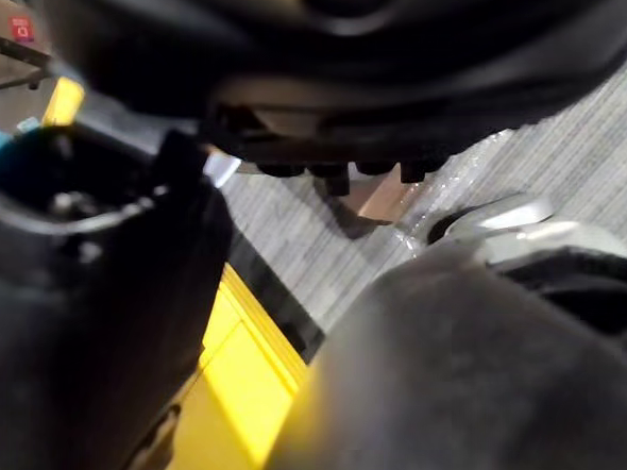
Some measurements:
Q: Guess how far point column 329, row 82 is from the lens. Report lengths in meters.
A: About 0.049 m.
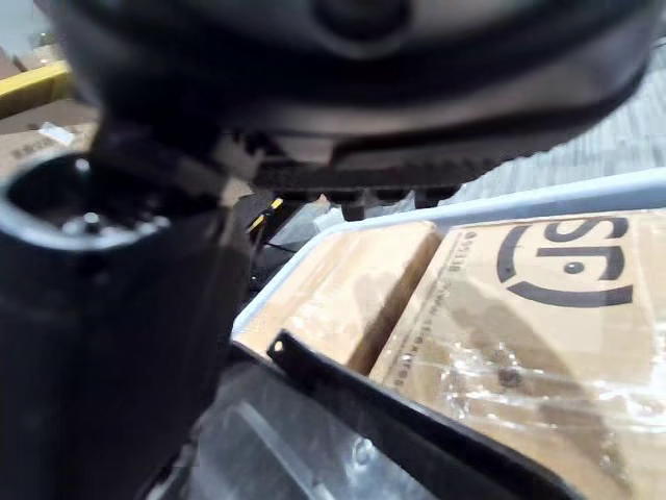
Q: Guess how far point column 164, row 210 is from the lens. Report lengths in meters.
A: About 0.049 m.
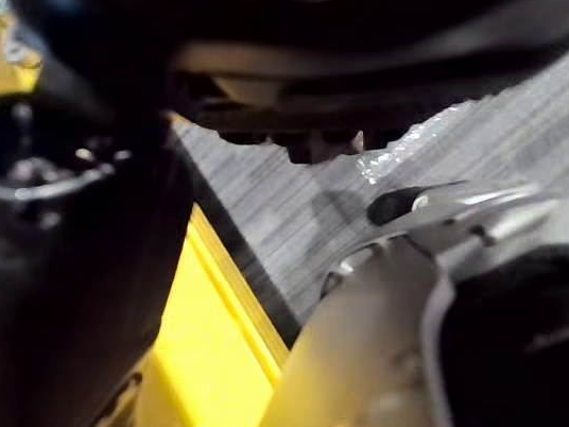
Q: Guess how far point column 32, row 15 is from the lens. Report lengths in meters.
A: About 0.041 m.
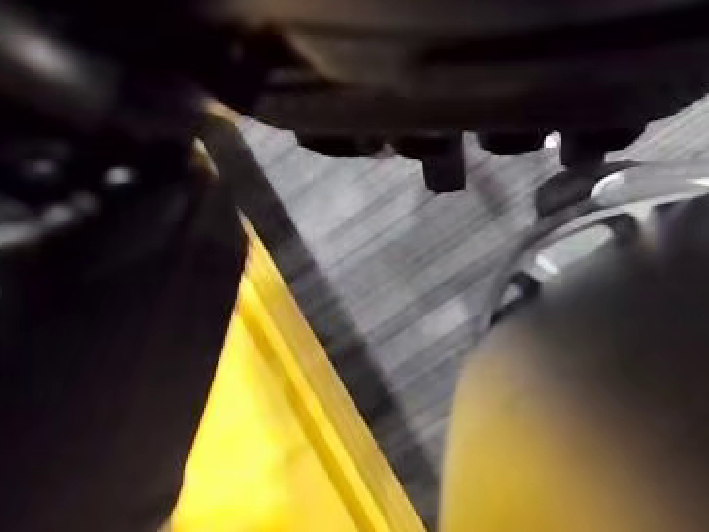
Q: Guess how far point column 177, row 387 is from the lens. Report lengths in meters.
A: About 0.075 m.
